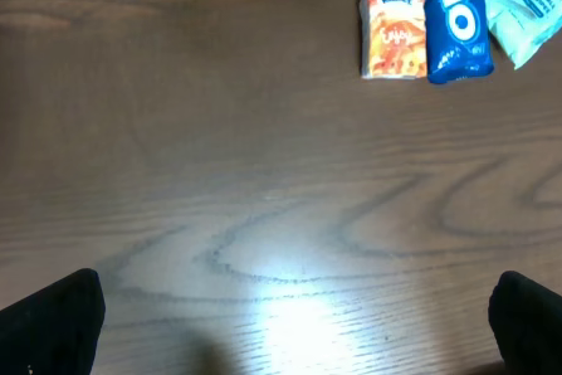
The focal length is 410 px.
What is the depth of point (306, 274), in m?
0.368
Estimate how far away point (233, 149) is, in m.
0.354
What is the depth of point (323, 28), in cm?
35.9
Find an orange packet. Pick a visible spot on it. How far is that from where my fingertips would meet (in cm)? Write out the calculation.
Where the fingertips would meet: pixel (290, 294), depth ≈ 9.5 cm
Orange packet: pixel (394, 14), depth ≈ 33.5 cm
Forward = object depth - fingertip depth = 33.5 - 9.5 = 24.0 cm
Right of the fingertips ≈ 8.3 cm
Down from the fingertips ≈ -14.5 cm
Distance = sqrt(forward^2 + right^2 + down^2) = sqrt(24.0^2 + 8.3^2 + (-14.5)^2) = 29.2 cm
